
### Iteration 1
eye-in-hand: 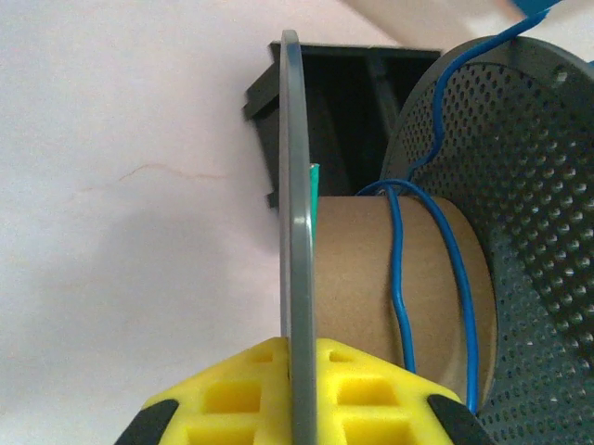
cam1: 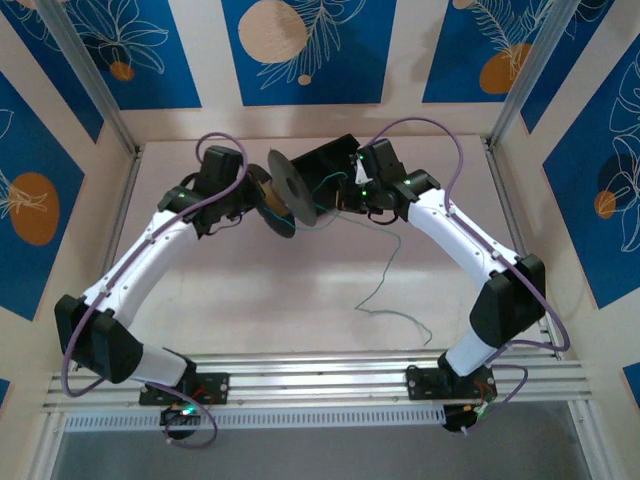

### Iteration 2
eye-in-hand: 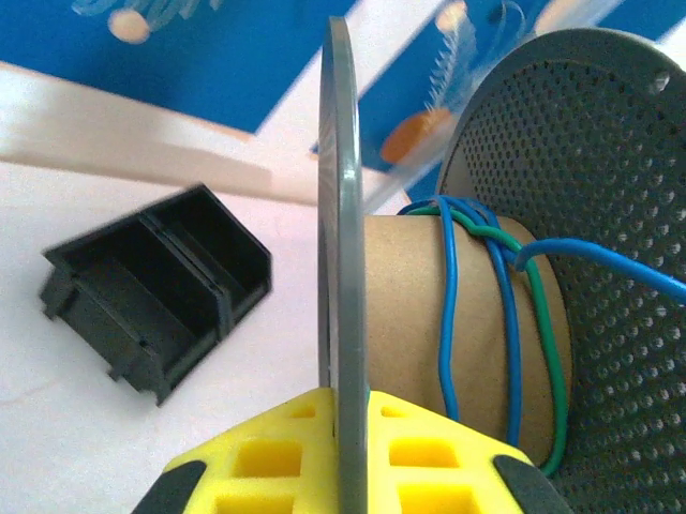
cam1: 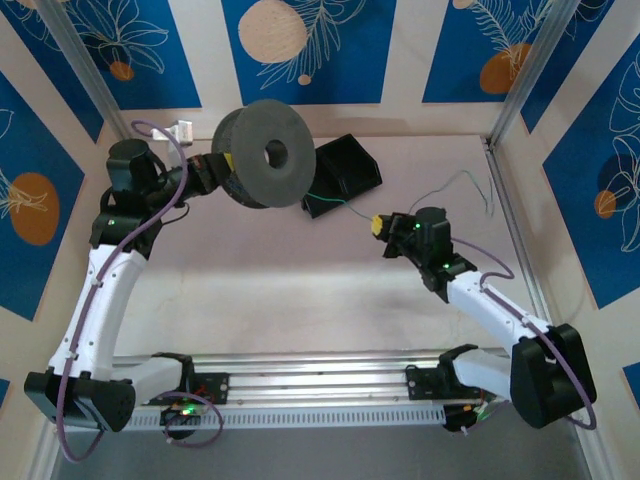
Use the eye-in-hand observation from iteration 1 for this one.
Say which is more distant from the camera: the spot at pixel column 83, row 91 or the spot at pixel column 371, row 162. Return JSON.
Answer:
{"value": "spot at pixel column 371, row 162"}
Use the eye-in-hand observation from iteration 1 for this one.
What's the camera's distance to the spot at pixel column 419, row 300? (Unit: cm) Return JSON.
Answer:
{"value_cm": 12.1}
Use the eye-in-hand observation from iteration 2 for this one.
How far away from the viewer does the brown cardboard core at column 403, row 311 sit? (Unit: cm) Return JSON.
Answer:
{"value_cm": 11.4}
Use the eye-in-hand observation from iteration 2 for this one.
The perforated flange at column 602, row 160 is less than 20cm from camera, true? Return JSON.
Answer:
{"value": true}
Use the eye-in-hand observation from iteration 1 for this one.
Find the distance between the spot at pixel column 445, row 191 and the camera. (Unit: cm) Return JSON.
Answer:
{"value_cm": 15.5}
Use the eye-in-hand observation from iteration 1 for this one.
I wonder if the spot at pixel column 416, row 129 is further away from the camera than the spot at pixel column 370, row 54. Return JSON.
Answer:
{"value": false}
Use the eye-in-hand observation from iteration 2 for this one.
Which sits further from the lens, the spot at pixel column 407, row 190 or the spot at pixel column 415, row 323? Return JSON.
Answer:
{"value": "spot at pixel column 407, row 190"}
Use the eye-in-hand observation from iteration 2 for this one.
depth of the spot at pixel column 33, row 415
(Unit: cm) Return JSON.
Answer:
{"value_cm": 37.3}
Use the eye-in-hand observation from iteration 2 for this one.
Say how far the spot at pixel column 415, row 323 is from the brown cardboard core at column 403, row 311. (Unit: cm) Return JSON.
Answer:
{"value_cm": 0.5}
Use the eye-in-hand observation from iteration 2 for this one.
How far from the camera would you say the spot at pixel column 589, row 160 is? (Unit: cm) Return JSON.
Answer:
{"value_cm": 11.5}
